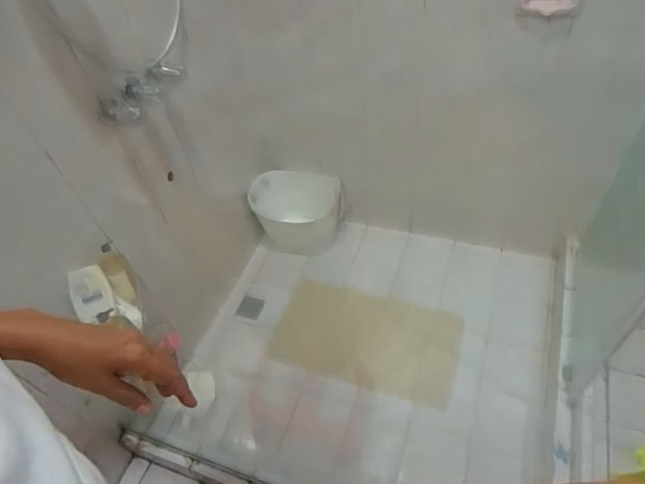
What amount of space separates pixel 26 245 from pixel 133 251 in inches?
11.34

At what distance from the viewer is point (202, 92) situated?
177.7 cm

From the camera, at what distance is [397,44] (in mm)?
1605

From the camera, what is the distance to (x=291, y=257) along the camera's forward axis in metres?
2.169

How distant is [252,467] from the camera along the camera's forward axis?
1443 millimetres

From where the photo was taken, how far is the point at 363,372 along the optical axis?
5.733 feet

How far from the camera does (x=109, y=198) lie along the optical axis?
1.242 meters

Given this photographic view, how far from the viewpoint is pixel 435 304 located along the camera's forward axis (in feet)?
6.319

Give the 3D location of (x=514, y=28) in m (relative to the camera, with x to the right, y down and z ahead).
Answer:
(0.589, -0.652, 1.414)

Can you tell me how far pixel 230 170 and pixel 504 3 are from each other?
1.243 meters

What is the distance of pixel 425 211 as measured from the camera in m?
2.127

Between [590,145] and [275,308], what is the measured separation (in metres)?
1.401

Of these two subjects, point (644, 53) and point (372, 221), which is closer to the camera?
point (644, 53)

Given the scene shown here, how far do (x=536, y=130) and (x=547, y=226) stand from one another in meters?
0.438

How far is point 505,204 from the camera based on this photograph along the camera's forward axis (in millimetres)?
1974

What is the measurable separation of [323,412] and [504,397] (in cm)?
69.2

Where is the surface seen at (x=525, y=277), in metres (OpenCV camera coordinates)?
(0.852, 0.155, 1.896)

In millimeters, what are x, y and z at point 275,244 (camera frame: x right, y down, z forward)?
(-236, 15, 2271)

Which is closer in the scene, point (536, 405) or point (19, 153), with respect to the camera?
point (19, 153)

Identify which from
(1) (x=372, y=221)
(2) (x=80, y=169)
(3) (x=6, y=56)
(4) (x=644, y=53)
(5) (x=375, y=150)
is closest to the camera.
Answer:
(3) (x=6, y=56)

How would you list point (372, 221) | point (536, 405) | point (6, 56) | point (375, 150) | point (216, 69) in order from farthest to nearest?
point (372, 221) > point (375, 150) > point (216, 69) > point (536, 405) > point (6, 56)

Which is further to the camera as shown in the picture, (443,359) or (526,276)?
(526,276)

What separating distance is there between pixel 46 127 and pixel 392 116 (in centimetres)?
124.8
